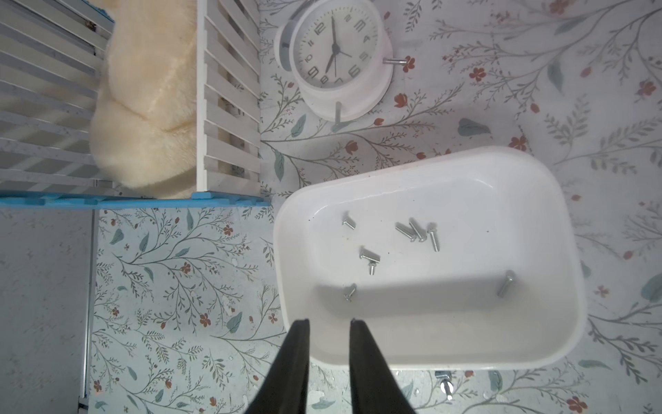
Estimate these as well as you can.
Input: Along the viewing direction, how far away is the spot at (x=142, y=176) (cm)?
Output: 25.5cm
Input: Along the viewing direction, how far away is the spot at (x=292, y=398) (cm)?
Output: 6.2cm
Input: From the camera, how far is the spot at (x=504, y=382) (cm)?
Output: 23.8cm
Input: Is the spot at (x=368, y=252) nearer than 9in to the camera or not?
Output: no
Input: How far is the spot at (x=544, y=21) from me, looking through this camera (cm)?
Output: 23.6cm
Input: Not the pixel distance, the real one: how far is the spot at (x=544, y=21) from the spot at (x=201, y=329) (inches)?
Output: 21.5in
